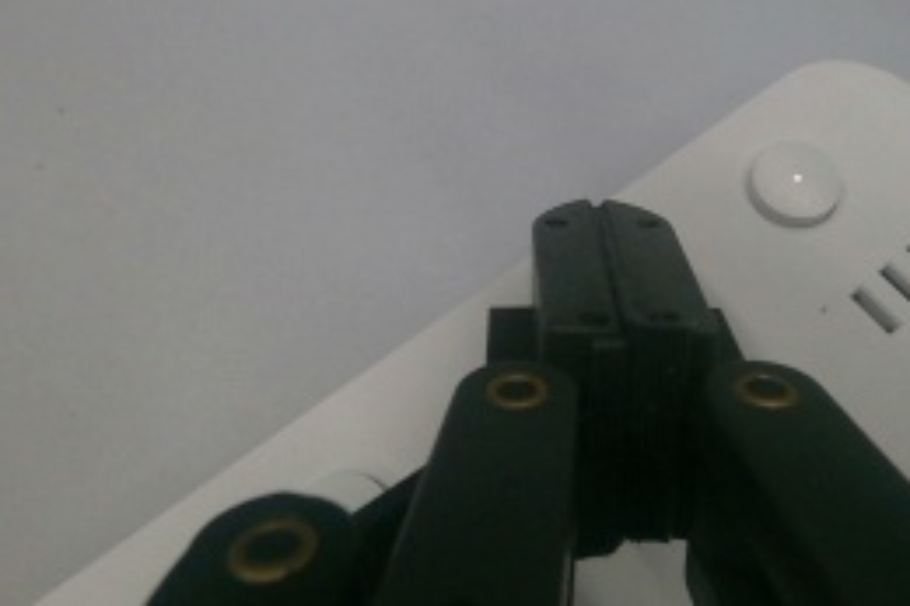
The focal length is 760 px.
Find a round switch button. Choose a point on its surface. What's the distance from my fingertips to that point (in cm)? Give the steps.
Where the fingertips would meet: pixel (572, 278), depth ≈ 11.2 cm
Round switch button: pixel (796, 187), depth ≈ 11.9 cm
Ahead = object depth - fingertip depth = 11.9 - 11.2 = 0.7 cm
Right of the fingertips ≈ 3.6 cm
Down from the fingertips ≈ -1.4 cm
Distance = sqrt(ahead^2 + right^2 + down^2) = sqrt(0.7^2 + 3.6^2 + (-1.4)^2) = 3.9 cm
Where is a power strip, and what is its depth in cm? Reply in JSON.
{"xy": [904, 274], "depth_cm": 11.3}
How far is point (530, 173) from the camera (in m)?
0.159
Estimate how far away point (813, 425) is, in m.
0.066
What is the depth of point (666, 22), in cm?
17.8
